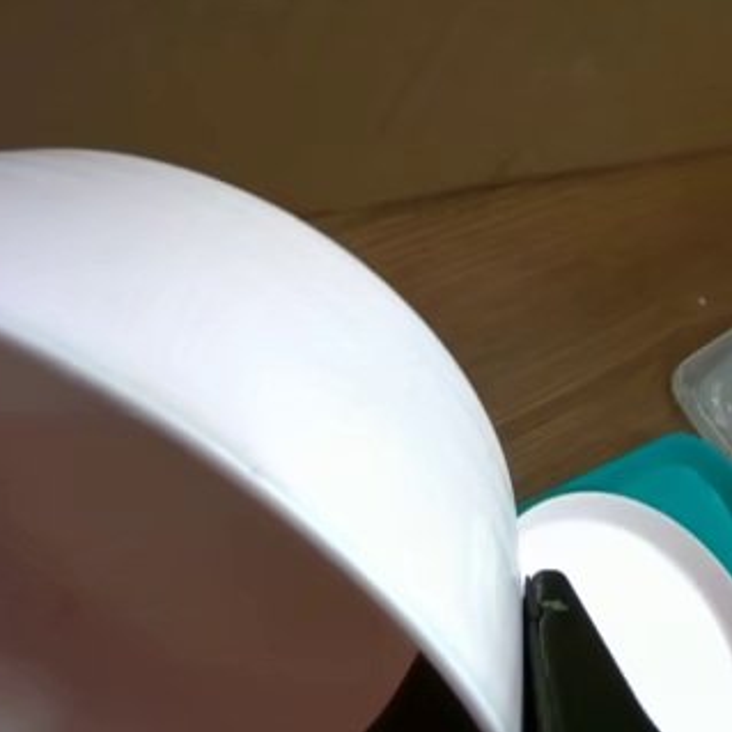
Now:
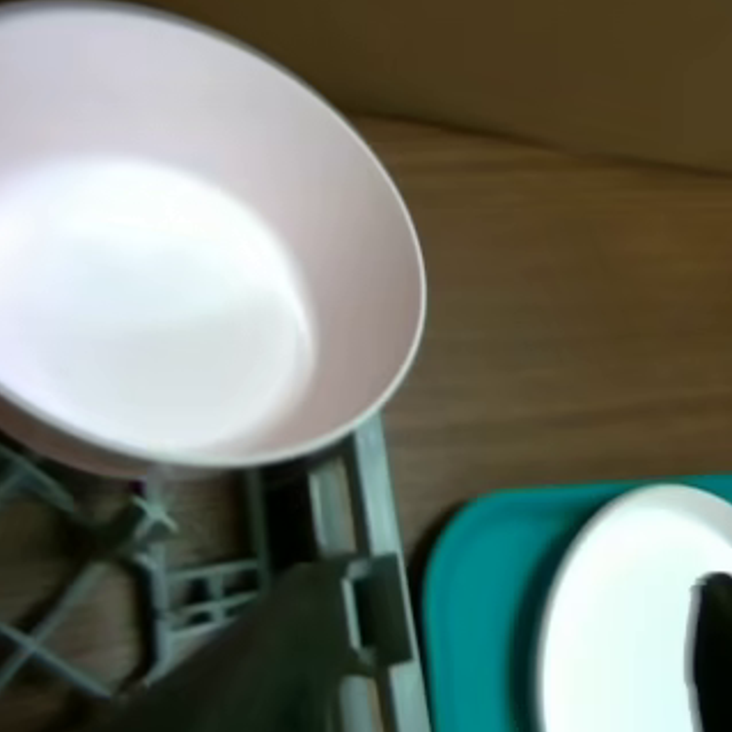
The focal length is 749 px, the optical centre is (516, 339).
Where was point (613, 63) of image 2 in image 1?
[344, 115]
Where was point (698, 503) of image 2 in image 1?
[583, 504]
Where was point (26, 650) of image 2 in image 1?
out of view
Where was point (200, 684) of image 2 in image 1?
on the gripper
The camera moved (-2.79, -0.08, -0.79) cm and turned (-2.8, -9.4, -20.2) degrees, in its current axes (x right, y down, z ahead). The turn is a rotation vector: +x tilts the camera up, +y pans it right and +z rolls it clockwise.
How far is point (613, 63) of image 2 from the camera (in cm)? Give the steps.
Match in image 1: (344, 115)
Lens distortion: small
Without the rotation = (344, 115) rotated by (2.8, 9.4, 20.2) degrees = (559, 54)
Disparity in x = 559 - 613 = -54 px
Pixels from centre = 559 - 516 = 43 px
Depth = (focal length × move right - pixels from centre × move ahead) / disparity = (749 × (-2.79) - 43 × (-0.79)) / (-54) = (-2089.71 - (-33.97)) / (-54) = -2055.74 / (-54) = 38.1 cm
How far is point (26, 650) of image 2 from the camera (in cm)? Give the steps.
Match in image 1: out of view, so can't triangulate
Estimated depth ≈ 22.9 cm
